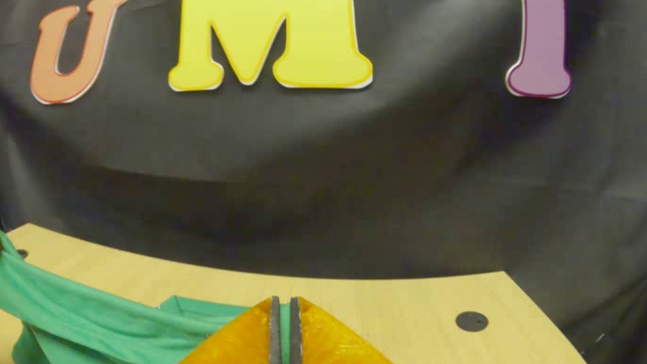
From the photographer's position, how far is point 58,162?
0.50 m

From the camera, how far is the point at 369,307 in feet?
1.42

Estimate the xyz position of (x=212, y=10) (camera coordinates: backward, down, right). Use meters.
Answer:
(-0.409, -0.333, -0.183)

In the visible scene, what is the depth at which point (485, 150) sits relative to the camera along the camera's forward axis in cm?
42.8

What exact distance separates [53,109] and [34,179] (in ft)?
0.86

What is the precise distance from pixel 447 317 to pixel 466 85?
0.40m

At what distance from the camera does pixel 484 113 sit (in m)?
0.40

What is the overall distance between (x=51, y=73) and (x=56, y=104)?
10.0 centimetres

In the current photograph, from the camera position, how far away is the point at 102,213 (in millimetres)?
542

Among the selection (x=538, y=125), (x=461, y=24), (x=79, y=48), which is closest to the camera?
(x=461, y=24)

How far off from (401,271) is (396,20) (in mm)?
484

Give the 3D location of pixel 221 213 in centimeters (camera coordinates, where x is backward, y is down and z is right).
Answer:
(-51.9, 6.7, -18.3)

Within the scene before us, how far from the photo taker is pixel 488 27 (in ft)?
1.11

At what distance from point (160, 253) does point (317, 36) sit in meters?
0.57

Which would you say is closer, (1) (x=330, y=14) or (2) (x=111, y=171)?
(1) (x=330, y=14)

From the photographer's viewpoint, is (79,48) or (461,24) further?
(79,48)

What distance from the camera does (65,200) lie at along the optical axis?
1.775 ft

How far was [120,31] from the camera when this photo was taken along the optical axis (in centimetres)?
42.8

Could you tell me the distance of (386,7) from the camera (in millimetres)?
367

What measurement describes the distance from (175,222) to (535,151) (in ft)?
2.22

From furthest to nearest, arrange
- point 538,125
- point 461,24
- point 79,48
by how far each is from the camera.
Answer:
point 79,48
point 538,125
point 461,24

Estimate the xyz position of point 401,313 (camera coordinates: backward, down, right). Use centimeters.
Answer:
(-41.6, 23.2, 12.6)

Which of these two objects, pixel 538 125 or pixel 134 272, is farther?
pixel 134 272
